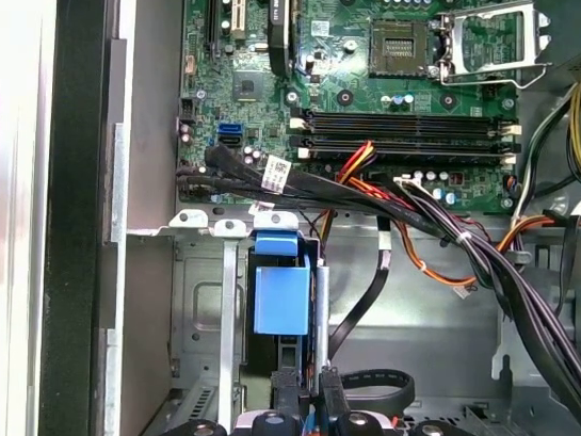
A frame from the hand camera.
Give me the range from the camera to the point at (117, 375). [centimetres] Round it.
around 15 centimetres

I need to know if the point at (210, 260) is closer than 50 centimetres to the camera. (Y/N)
Y

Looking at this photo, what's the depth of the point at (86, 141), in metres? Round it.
around 0.15 metres

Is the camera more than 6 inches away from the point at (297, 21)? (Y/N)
Y

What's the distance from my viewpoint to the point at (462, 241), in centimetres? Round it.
around 24 centimetres

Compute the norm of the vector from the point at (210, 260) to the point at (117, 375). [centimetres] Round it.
around 17 centimetres

